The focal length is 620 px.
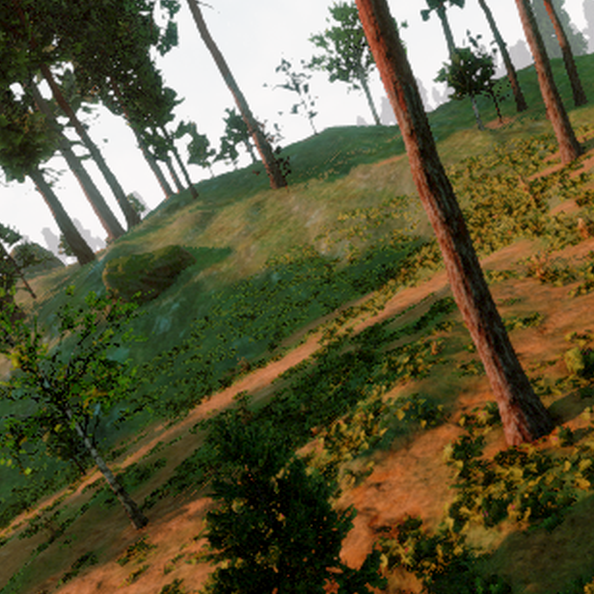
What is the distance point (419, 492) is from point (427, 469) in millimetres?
724

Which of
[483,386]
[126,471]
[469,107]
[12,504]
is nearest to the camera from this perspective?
[483,386]

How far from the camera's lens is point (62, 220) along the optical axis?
207ft

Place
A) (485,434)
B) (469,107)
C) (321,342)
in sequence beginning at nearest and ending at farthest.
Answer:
1. (485,434)
2. (321,342)
3. (469,107)

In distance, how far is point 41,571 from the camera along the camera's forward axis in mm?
20559

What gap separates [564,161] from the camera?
29.2m

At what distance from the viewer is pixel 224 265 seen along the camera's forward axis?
4220 centimetres

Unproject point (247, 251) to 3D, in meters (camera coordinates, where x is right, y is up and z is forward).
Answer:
(-2.89, 2.82, 42.04)

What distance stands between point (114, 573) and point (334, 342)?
11084 mm

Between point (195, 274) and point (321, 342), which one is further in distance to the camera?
point (195, 274)

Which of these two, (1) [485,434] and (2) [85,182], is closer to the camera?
(1) [485,434]

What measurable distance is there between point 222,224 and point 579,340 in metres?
38.2

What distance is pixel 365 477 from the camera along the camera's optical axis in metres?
12.2

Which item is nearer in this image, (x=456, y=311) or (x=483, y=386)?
(x=483, y=386)

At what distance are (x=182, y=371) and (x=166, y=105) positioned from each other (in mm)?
30367

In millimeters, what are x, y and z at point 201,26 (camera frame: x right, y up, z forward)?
(-6659, 20295, 50734)

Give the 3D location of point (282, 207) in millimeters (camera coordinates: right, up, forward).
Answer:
(-713, 6439, 46992)

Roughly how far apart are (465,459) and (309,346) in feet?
60.4

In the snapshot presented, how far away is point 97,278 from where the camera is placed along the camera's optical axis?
168ft

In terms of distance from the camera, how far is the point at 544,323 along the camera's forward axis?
14701 millimetres

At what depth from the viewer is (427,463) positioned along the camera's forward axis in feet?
37.5

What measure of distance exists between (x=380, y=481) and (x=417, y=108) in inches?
272

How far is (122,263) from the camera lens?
1721 inches
